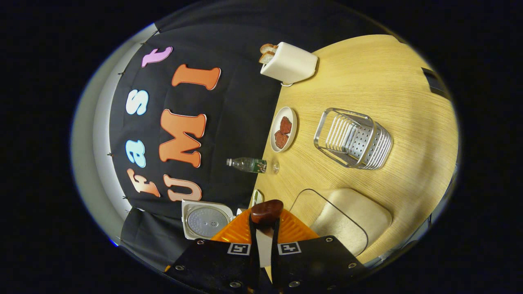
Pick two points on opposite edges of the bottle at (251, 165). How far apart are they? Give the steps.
Real span: about 16.0 cm
Edge pixels: (226, 162), (266, 167)
Span in pixels = sqrt((266 - 226)^2 + (167 - 162)^2) = 40 px
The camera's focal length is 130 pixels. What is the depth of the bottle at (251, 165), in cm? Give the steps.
Distance from the camera = focal length * real span / span in pixels = 130 * 16.0 / 40 = 52.0 cm
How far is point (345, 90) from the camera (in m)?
0.245
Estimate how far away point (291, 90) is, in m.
0.551
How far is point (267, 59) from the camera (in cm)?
34.3
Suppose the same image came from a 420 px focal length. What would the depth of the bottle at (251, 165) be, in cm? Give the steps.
Distance from the camera = focal length * real span / span in pixels = 420 * 16.0 / 40 = 168.0 cm
